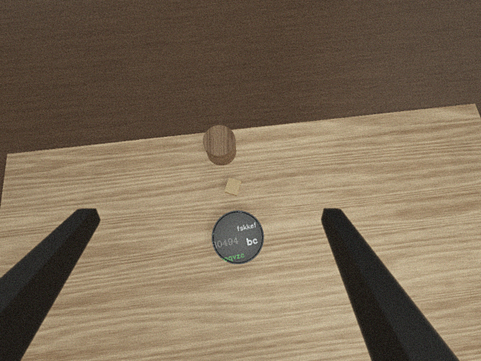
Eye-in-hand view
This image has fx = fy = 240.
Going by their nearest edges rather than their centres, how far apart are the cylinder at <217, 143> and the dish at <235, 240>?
9 cm.
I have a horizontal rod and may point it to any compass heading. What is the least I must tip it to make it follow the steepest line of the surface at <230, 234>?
0°.
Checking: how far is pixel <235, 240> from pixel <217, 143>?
18 cm.
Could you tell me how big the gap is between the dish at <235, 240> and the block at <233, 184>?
3 cm.
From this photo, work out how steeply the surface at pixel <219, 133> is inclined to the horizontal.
0°.
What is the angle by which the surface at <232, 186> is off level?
0°.
